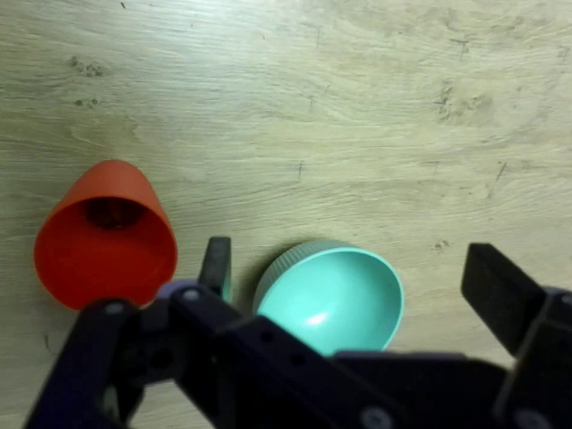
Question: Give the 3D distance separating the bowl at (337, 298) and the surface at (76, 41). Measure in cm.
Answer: 35.4

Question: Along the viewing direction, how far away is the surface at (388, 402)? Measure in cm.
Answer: 7.3

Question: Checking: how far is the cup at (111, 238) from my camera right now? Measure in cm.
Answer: 34.5

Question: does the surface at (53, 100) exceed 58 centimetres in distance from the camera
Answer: No

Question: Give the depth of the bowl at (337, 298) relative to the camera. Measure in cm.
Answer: 48.8

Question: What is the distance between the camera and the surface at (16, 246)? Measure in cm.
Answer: 37.1

